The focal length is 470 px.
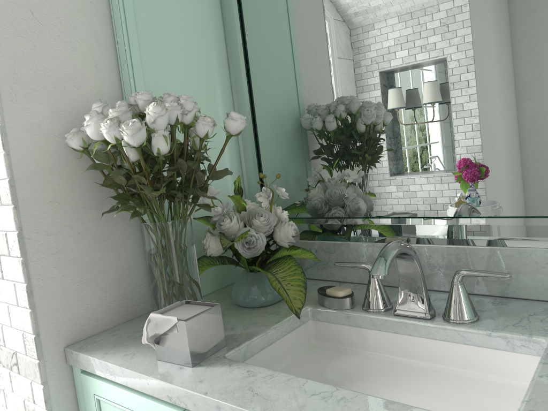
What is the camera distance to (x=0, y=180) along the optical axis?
1203mm

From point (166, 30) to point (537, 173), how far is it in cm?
114

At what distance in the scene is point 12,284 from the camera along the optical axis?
1.24m

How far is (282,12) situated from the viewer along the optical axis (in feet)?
5.09

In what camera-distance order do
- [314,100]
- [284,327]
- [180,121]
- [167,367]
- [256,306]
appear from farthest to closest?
[314,100]
[256,306]
[284,327]
[180,121]
[167,367]

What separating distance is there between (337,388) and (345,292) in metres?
0.43

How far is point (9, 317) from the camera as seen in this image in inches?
50.6

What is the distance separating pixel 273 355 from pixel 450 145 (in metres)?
0.73

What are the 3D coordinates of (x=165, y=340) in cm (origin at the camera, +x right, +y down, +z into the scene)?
(-25, 35, 108)

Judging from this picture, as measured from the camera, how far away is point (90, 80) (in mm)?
1354

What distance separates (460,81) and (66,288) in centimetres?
118

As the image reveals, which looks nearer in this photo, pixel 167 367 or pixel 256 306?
pixel 167 367

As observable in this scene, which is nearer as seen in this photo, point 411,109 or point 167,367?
point 167,367

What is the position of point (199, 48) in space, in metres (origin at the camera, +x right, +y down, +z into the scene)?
(-0.25, -0.46, 1.61)

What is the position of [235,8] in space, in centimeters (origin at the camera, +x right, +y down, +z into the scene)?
(-14, -62, 166)

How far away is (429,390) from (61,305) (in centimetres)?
94

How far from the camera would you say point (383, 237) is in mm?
1420

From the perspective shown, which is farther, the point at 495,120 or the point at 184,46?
the point at 184,46

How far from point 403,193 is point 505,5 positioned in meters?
0.54

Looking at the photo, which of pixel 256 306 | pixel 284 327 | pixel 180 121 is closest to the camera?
pixel 180 121

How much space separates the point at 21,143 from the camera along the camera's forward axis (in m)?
1.20

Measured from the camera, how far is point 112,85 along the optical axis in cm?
141

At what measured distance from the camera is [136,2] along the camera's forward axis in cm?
142
